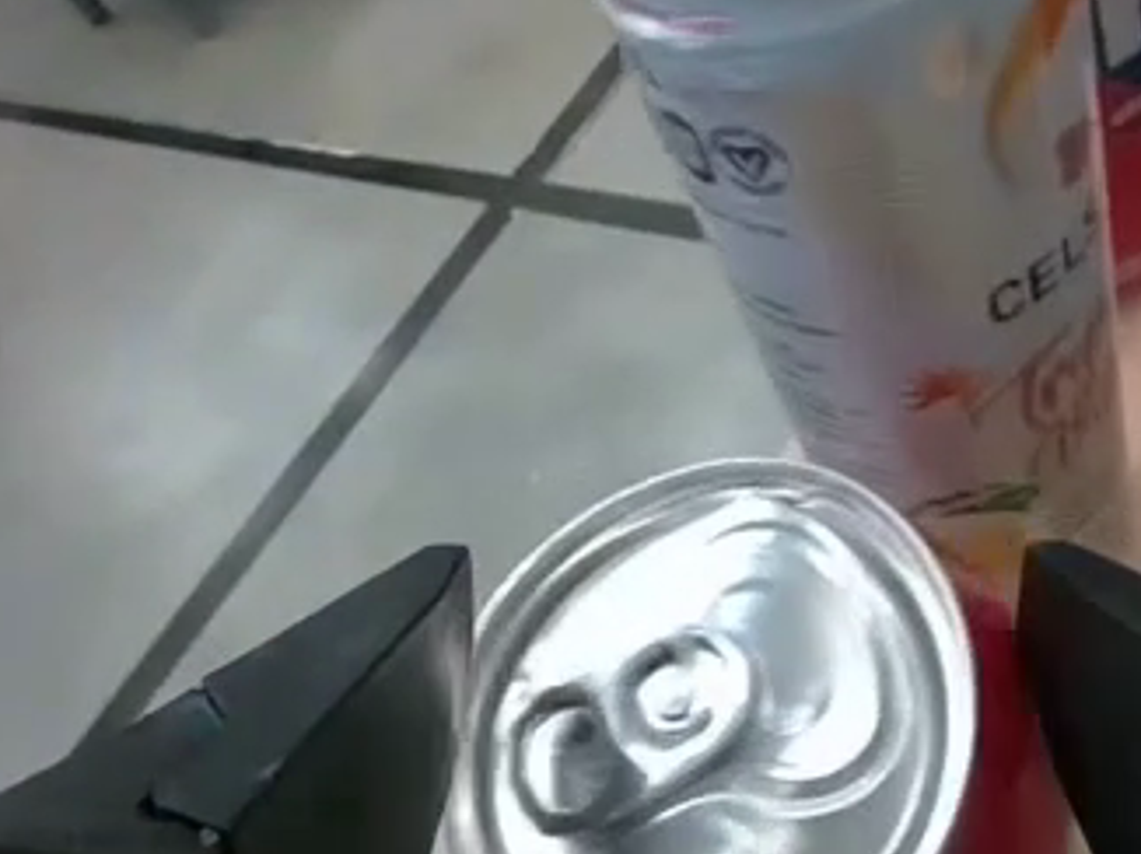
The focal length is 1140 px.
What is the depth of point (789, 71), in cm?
12.0
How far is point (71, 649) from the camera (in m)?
1.806
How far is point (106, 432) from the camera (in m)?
2.138
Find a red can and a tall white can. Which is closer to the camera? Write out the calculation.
Red can: at (719, 726), depth ≈ 9.8 cm
Tall white can: at (876, 148), depth ≈ 12.7 cm
Compare the depths: 9.8 < 12.7
Closer: red can
